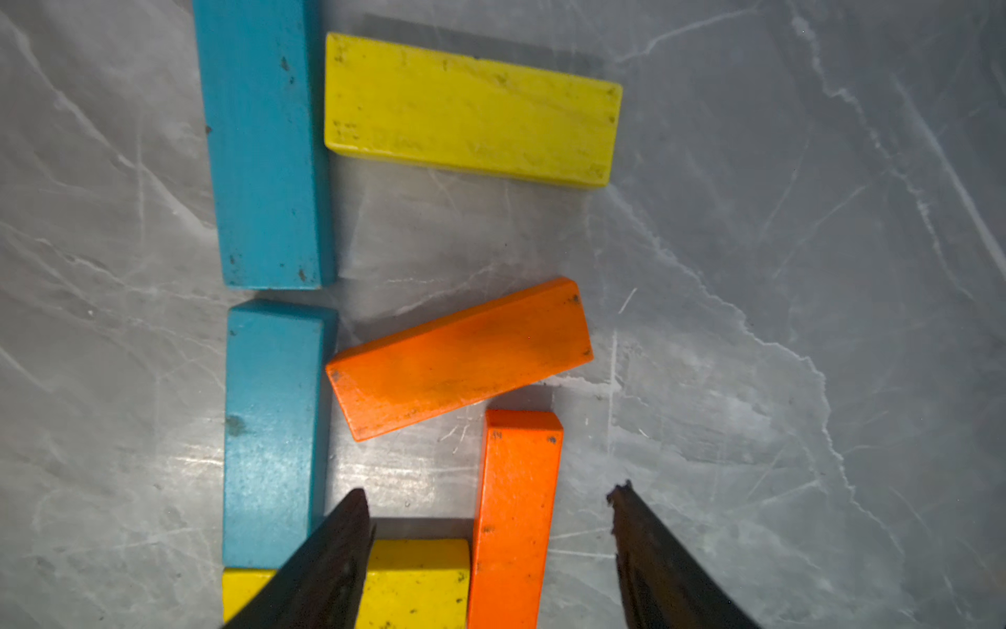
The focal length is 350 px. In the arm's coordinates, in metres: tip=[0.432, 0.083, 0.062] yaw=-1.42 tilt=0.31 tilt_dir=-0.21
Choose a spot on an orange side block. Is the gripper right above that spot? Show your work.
Orange side block: at (517, 518)
Spot straight below the gripper: (483, 435)
Offset right in the picture ≈ 0.013 m
Offset up in the picture ≈ -0.033 m
Picture right, in the arm's axes = (cos(yaw), sin(yaw)) = (cos(-1.42), sin(-1.42)) = (0.150, -0.989)
Picture up, in the arm's axes = (-sin(yaw), cos(yaw)) = (0.989, 0.150)
Move = offset right × picture right + offset up × picture up = 0.013 × (0.150, -0.989) + (-0.033) × (0.989, 0.150) = (-0.031, -0.018) m
New position = tip + move = (0.432, 0.083) + (-0.031, -0.018) = (0.401, 0.065) m
Distance to move = √((-0.031)² + (-0.018)²) = 0.036 m
Lined up (within 0.02 m)? 0.036 ≥ 0.02, so no
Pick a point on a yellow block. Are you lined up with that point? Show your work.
Yellow block: at (468, 109)
Spot straight below the gripper: (483, 435)
Offset right in the picture ≈ -0.006 m
Offset up in the picture ≈ 0.103 m
Picture right, in the arm's axes = (cos(yaw), sin(yaw)) = (cos(-1.42), sin(-1.42)) = (0.150, -0.989)
Picture up, in the arm's axes = (-sin(yaw), cos(yaw)) = (0.989, 0.150)
Move = offset right × picture right + offset up × picture up = -0.006 × (0.150, -0.989) + 0.103 × (0.989, 0.150) = (0.101, 0.021) m
New position = tip + move = (0.432, 0.083) + (0.101, 0.021) = (0.533, 0.104) m
Distance to move = √(0.101² + 0.021²) = 0.103 m
Lined up (within 0.02 m)? 0.103 ≥ 0.02, so no
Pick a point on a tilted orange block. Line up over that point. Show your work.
Tilted orange block: at (462, 359)
Spot straight below the gripper: (483, 435)
Offset right in the picture ≈ -0.008 m
Offset up in the picture ≈ 0.028 m
Picture right, in the arm's axes = (cos(yaw), sin(yaw)) = (cos(-1.42), sin(-1.42)) = (0.150, -0.989)
Picture up, in the arm's axes = (-sin(yaw), cos(yaw)) = (0.989, 0.150)
Move = offset right × picture right + offset up × picture up = -0.008 × (0.150, -0.989) + 0.028 × (0.989, 0.150) = (0.026, 0.012) m
New position = tip + move = (0.432, 0.083) + (0.026, 0.012) = (0.458, 0.095) m
Distance to move = √(0.026² + 0.012²) = 0.029 m
Lined up already (within 0.02 m)? 0.029 ≥ 0.02, so no
